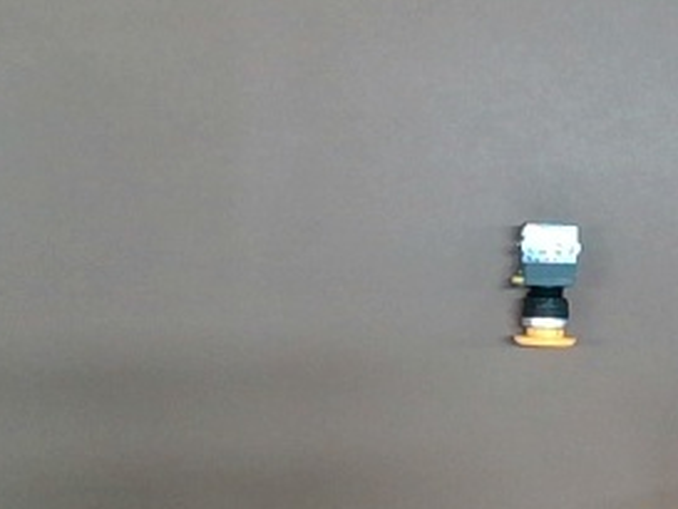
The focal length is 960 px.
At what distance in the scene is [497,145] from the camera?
0.61 metres

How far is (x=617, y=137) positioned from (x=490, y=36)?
10.4 cm

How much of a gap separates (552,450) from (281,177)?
250 millimetres

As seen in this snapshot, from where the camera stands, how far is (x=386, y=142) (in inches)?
24.38

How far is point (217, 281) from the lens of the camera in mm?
635

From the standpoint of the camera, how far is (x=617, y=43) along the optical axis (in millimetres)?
602

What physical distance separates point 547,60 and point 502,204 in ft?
0.31

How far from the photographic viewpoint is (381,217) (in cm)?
62.2

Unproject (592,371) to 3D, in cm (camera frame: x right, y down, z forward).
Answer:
(16.6, 7.6, 61.2)

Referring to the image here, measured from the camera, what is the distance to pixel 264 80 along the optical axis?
2.053 ft

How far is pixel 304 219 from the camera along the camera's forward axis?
24.69 inches

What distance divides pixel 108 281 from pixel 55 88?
12.7 centimetres

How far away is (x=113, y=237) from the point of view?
2.100 ft

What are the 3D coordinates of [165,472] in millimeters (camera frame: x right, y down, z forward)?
(-113, 144, 643)

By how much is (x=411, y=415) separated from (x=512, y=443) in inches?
2.73

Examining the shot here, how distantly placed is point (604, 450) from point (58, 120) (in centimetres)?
41.3

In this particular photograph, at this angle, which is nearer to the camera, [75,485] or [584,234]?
[584,234]

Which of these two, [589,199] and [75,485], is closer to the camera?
[589,199]

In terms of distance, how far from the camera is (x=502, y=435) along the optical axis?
24.43 inches

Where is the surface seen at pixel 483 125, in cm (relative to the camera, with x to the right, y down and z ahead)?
(9.3, -8.2, 61.3)
